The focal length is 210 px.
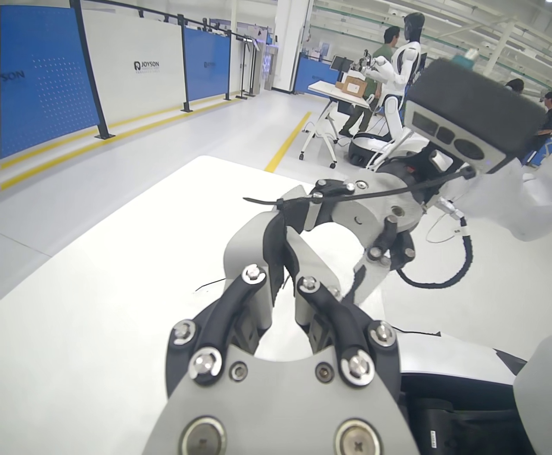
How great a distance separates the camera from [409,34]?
1782 millimetres

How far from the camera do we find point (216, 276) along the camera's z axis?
0.371 m

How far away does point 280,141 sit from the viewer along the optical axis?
9.035 feet

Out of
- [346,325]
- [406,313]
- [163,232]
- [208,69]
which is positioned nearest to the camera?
[346,325]

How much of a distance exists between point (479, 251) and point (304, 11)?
5303 millimetres

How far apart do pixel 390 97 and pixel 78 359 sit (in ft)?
8.994

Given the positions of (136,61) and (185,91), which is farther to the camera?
(185,91)

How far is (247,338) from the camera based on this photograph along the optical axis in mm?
85

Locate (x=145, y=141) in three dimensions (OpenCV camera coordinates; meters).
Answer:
(-1.434, -0.913, 2.119)

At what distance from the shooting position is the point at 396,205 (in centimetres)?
16.9

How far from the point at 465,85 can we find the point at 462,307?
1.681 meters

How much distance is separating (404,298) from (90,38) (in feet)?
10.438

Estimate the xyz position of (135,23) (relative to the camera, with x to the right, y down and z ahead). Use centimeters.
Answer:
(-143.3, -200.4, 183.2)

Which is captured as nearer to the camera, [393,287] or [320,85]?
[393,287]

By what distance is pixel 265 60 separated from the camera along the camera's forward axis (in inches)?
174.09

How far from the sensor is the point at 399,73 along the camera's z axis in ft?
6.081

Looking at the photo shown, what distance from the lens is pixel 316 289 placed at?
82 mm

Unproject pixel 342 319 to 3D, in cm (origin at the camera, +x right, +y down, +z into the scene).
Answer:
(2.2, 3.3, 7.4)

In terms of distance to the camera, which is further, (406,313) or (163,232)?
(406,313)

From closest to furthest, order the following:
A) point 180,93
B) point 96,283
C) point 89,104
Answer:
1. point 96,283
2. point 89,104
3. point 180,93

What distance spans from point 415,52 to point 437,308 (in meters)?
2.177

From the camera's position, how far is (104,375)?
23.4 centimetres

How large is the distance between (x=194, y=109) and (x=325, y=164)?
7.356ft
